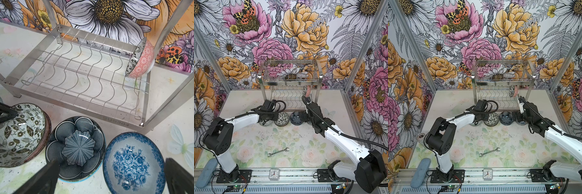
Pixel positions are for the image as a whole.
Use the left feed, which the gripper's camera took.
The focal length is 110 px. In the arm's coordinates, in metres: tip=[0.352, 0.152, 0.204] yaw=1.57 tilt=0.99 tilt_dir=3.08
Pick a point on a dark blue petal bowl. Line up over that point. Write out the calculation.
Dark blue petal bowl: pixel (77, 148)
Spot straight below the gripper: (105, 167)
Gap right in the image ≈ -0.065 m
Gap up in the image ≈ 0.040 m
Image right, in the arm's axes = (cos(yaw), sin(yaw)) = (cos(1.57), sin(1.57)) = (0.001, 1.000)
Image up, in the arm's axes = (-sin(yaw), cos(yaw)) = (-1.000, 0.001)
Move = gap right × image right + gap up × image up = -0.065 × (0.001, 1.000) + 0.040 × (-1.000, 0.001) = (-0.040, -0.065) m
Target = tip + move = (0.352, 0.152) + (-0.040, -0.065) = (0.312, 0.087) m
Distance to move = √((-0.040)² + (-0.065)²) = 0.076 m
Lined up before the move (within 0.02 m)? 0.076 ≥ 0.02, so no
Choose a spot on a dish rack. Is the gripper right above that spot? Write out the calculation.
Dish rack: pixel (115, 121)
Spot straight below the gripper: (105, 167)
Gap right in the image ≈ 0.025 m
Gap up in the image ≈ 0.092 m
Image right, in the arm's axes = (cos(yaw), sin(yaw)) = (cos(1.57), sin(1.57)) = (0.001, 1.000)
Image up, in the arm's axes = (-sin(yaw), cos(yaw)) = (-1.000, 0.001)
Move = gap right × image right + gap up × image up = 0.025 × (0.001, 1.000) + 0.092 × (-1.000, 0.001) = (-0.092, 0.025) m
Target = tip + move = (0.352, 0.152) + (-0.092, 0.025) = (0.260, 0.177) m
Distance to move = √((-0.092)² + 0.025²) = 0.095 m
Lined up (within 0.02 m)? 0.095 ≥ 0.02, so no
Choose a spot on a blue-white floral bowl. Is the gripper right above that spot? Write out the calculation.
Blue-white floral bowl: pixel (132, 162)
Spot straight below the gripper: (105, 167)
Gap right in the image ≈ 0.065 m
Gap up in the image ≈ 0.009 m
Image right, in the arm's axes = (cos(yaw), sin(yaw)) = (cos(1.57), sin(1.57)) = (0.001, 1.000)
Image up, in the arm's axes = (-sin(yaw), cos(yaw)) = (-1.000, 0.001)
Move = gap right × image right + gap up × image up = 0.065 × (0.001, 1.000) + 0.009 × (-1.000, 0.001) = (-0.009, 0.065) m
Target = tip + move = (0.352, 0.152) + (-0.009, 0.065) = (0.343, 0.217) m
Distance to move = √((-0.009)² + 0.065²) = 0.066 m
Lined up (within 0.02 m)? 0.066 ≥ 0.02, so no
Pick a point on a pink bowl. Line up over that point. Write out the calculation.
Pink bowl: pixel (142, 58)
Spot straight below the gripper: (105, 167)
Gap right in the image ≈ 0.091 m
Gap up in the image ≈ 0.233 m
Image right, in the arm's axes = (cos(yaw), sin(yaw)) = (cos(1.57), sin(1.57)) = (0.001, 1.000)
Image up, in the arm's axes = (-sin(yaw), cos(yaw)) = (-1.000, 0.001)
Move = gap right × image right + gap up × image up = 0.091 × (0.001, 1.000) + 0.233 × (-1.000, 0.001) = (-0.233, 0.091) m
Target = tip + move = (0.352, 0.152) + (-0.233, 0.091) = (0.119, 0.243) m
Distance to move = √((-0.233)² + 0.091²) = 0.250 m
Lined up before the move (within 0.02 m)? 0.250 ≥ 0.02, so no
